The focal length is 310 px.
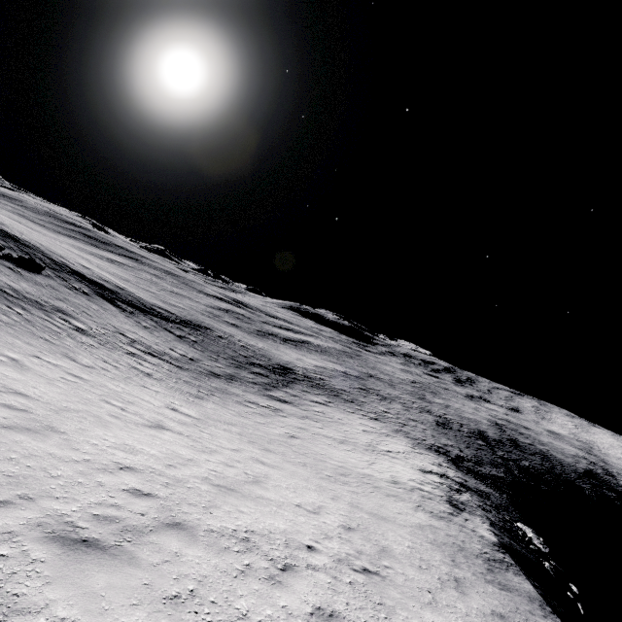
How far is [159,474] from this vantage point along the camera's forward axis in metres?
7.51

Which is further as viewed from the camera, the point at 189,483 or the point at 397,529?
the point at 397,529

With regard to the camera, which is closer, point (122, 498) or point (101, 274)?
point (122, 498)

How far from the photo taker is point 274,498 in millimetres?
9070

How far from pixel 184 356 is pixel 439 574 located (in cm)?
2503

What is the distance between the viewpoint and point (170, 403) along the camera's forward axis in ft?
49.4

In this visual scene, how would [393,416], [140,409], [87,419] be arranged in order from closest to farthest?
[87,419], [140,409], [393,416]

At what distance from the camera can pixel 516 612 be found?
8.49 metres

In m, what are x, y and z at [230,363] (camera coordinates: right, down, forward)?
(-8.56, 5.65, 33.19)

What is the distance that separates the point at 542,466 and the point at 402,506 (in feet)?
149

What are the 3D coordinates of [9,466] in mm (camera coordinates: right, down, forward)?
(-5223, 2683, 5383)

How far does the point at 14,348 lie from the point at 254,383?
1989 centimetres

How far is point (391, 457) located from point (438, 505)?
667cm

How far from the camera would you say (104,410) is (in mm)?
10250

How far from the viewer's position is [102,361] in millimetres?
16828

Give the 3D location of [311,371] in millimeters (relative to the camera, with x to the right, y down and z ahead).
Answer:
(72, 9052, 46344)

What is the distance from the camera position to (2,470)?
518 centimetres

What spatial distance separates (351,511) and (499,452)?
43371 millimetres

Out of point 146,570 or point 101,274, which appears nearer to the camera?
point 146,570

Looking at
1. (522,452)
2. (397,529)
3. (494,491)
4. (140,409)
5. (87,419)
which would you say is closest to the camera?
(87,419)

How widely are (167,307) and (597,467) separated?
77424mm

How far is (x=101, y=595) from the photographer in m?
3.77

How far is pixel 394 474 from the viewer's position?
1838cm
